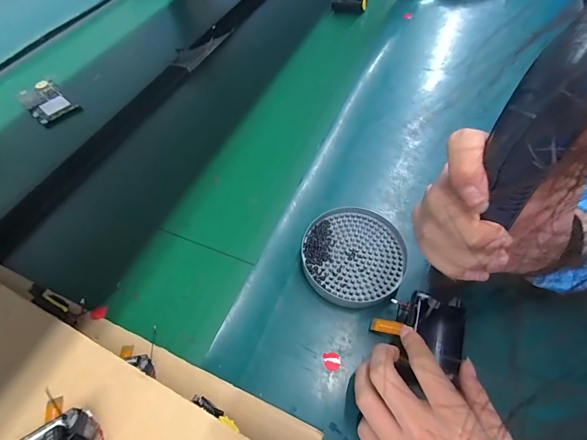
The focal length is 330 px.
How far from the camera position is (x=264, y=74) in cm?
91.1

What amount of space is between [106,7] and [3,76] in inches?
11.00

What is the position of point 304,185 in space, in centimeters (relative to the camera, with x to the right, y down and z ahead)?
(1.4, -4.5, 42.3)

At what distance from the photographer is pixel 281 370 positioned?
30.5 cm

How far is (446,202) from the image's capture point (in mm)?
197

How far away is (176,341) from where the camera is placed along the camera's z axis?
33.5 centimetres

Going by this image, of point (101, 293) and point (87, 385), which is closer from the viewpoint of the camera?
point (87, 385)

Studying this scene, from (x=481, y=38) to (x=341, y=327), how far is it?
2.009 ft

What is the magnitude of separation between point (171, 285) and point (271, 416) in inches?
6.98

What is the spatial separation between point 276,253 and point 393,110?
0.30 meters

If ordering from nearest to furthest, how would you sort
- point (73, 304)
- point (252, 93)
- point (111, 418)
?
point (111, 418) → point (73, 304) → point (252, 93)

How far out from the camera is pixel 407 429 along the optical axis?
23.1cm

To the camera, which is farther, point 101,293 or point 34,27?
point 34,27

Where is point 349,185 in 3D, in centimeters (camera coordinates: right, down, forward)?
(7.3, -4.5, 42.5)

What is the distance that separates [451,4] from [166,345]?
0.82m

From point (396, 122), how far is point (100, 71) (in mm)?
540

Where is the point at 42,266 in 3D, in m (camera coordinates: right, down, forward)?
(-0.301, 0.056, 0.390)

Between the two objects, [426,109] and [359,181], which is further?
[426,109]

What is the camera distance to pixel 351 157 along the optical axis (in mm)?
453

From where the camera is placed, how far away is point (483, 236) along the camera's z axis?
0.19 meters

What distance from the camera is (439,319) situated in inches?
12.95

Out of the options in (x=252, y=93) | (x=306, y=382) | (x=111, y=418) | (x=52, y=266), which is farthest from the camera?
(x=252, y=93)

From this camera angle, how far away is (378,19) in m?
0.69
